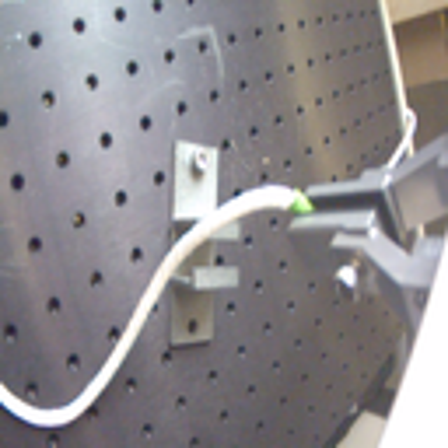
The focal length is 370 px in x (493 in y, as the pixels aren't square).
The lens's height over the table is 18.7 centimetres.
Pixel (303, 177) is 0.0 centimetres above the table.
